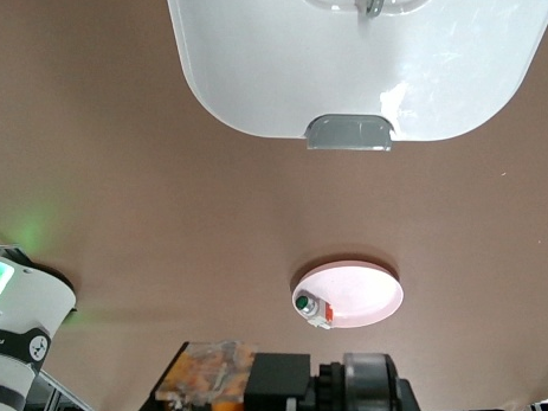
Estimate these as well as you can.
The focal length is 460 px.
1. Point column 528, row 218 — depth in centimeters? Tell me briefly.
Somewhere near 61.3 centimetres.
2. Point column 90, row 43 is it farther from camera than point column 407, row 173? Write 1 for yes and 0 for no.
0
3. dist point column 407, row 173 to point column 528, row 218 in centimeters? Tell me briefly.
About 20.1 centimetres apart.
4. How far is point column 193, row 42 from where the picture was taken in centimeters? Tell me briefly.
Looks like 30.4 centimetres.
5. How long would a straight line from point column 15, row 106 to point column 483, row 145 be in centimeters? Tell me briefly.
approx 53.0 centimetres
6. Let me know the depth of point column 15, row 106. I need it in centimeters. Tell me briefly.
53.2 centimetres.
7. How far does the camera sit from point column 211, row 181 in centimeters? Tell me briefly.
I'd estimate 59.7 centimetres.
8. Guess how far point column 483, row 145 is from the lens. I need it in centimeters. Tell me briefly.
Close to 53.1 centimetres.
